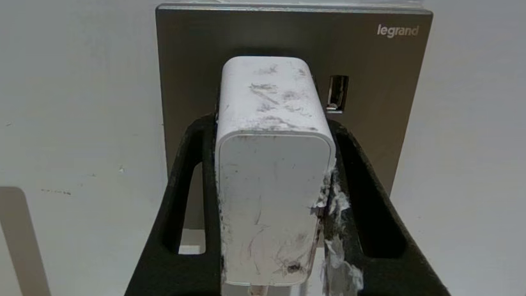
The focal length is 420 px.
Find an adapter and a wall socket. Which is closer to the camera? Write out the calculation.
Adapter: pixel (273, 168), depth ≈ 10.5 cm
Wall socket: pixel (383, 98), depth ≈ 15.0 cm
Comparison: 10.5 < 15.0
Answer: adapter
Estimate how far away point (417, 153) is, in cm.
16.8
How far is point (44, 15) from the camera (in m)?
0.15
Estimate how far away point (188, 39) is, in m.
0.14
